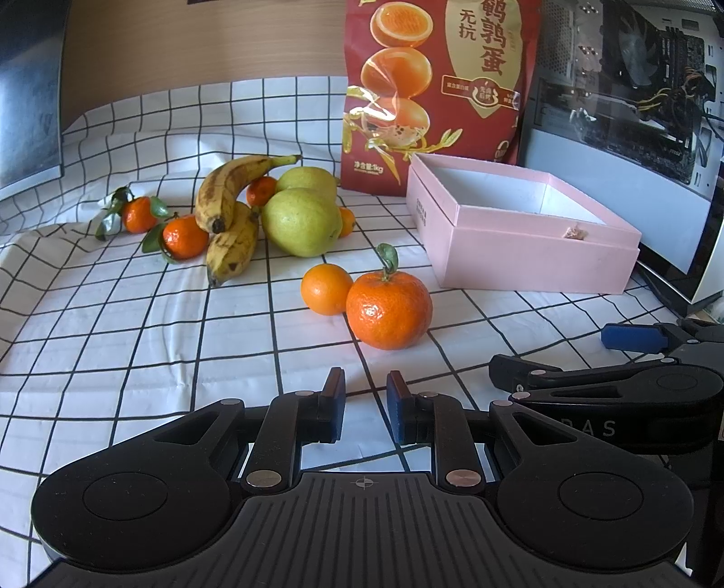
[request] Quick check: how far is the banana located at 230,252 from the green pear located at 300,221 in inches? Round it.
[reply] They're about 2 in apart.
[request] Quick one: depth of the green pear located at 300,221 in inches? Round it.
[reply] Roughly 10 in.
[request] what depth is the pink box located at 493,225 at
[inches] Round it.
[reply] Looks like 9 in.
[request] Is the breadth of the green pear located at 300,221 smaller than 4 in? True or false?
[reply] true
